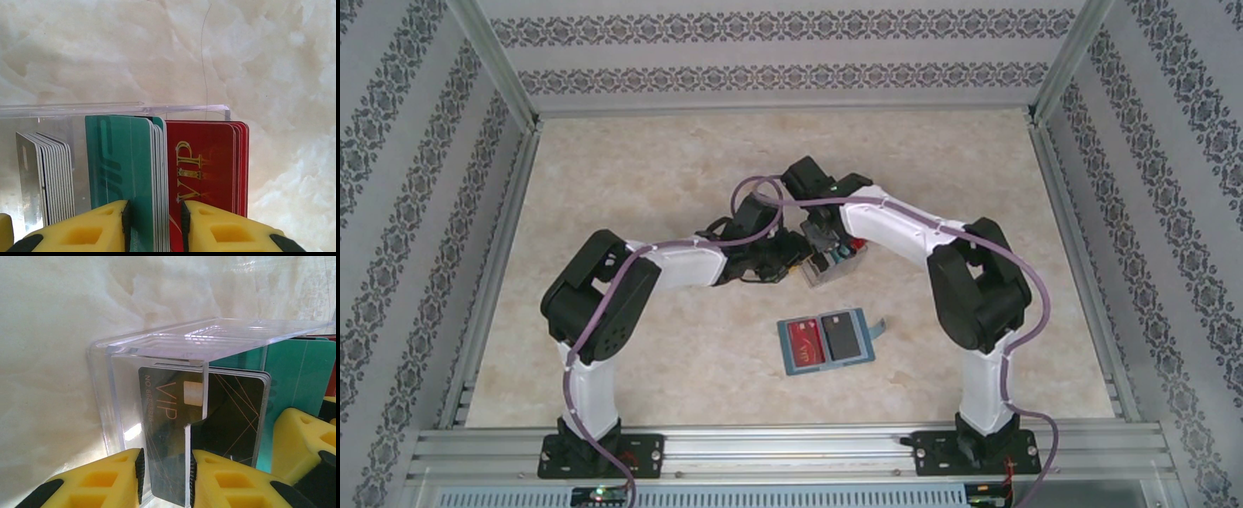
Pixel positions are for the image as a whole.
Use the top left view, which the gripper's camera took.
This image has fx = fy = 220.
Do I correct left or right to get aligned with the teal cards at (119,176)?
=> left
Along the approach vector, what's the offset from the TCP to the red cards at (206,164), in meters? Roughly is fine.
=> 0.01 meters
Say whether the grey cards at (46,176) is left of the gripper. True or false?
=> true
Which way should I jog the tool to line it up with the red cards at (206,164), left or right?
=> right
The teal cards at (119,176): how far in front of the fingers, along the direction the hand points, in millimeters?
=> 11 millimeters
